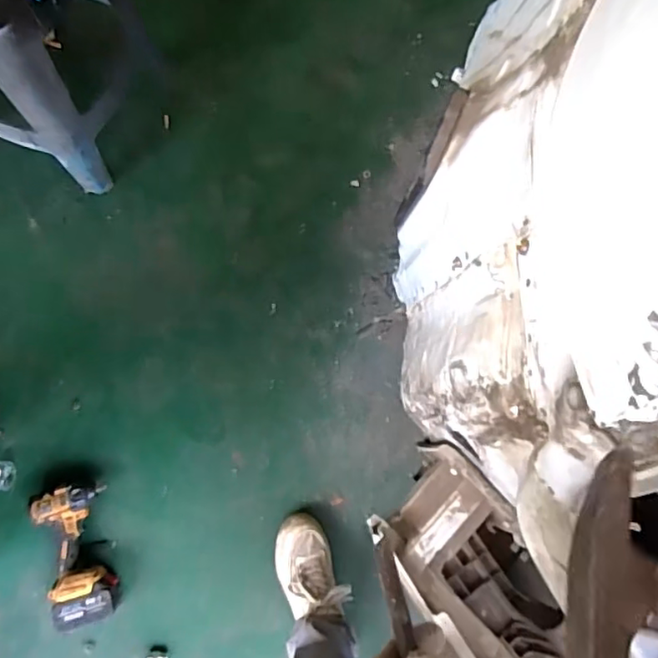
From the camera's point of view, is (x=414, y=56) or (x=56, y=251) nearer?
(x=56, y=251)

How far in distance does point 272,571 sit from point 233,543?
9.9 centimetres

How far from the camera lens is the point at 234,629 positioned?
1.182 m

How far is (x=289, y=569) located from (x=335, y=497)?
0.167 m

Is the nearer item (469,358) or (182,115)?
(469,358)

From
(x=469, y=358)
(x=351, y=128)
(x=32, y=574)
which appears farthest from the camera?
(x=351, y=128)

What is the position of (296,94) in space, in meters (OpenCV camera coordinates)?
(-0.074, -0.536, 1.290)

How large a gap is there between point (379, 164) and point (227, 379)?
596 mm

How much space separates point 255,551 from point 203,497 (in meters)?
0.153

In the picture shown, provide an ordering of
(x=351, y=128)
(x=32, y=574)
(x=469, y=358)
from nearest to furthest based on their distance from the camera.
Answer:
(x=469, y=358) < (x=32, y=574) < (x=351, y=128)

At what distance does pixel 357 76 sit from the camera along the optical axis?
133.6 centimetres

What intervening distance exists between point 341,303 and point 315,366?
153mm

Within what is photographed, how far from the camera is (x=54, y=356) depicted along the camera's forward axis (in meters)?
1.188

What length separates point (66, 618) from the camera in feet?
3.518

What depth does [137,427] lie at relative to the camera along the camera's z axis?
1.170 meters

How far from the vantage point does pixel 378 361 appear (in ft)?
4.059

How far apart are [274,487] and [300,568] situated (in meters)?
0.162

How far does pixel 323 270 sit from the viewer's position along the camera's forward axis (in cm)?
129.1

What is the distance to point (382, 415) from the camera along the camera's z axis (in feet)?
4.064

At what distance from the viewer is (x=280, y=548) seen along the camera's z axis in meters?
1.163

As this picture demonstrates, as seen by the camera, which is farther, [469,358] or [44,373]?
[44,373]

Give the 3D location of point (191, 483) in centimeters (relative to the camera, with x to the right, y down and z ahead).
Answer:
(-27.7, 30.8, 117.6)

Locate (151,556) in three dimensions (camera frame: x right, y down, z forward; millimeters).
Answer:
(-347, 440, 1147)
